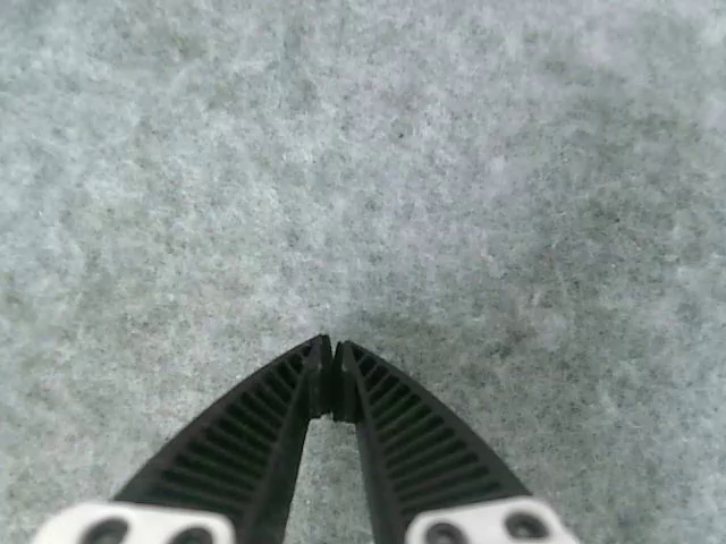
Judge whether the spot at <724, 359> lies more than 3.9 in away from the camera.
Yes
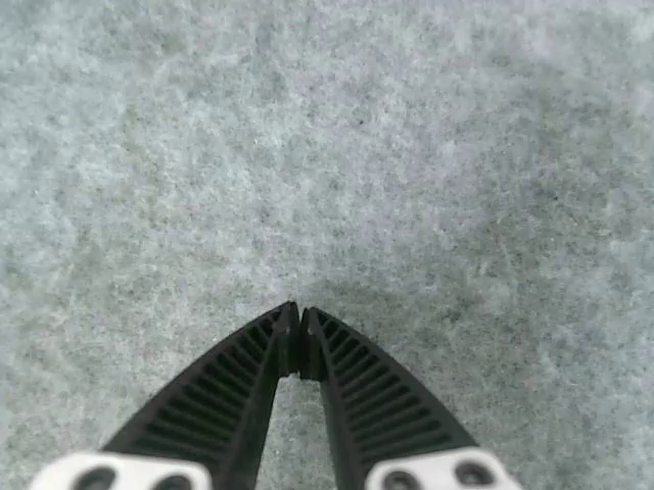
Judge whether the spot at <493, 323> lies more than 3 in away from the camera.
Yes
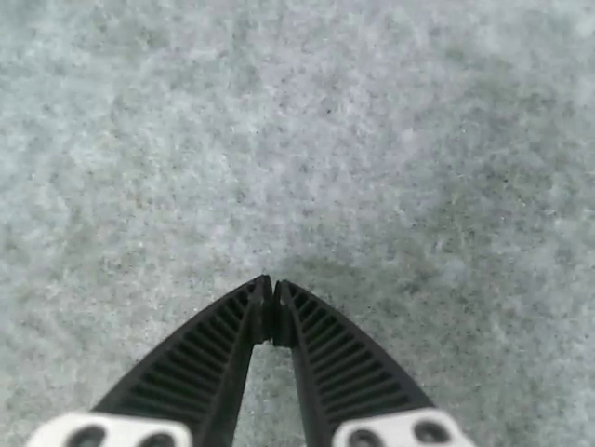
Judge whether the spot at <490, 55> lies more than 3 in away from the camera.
Yes
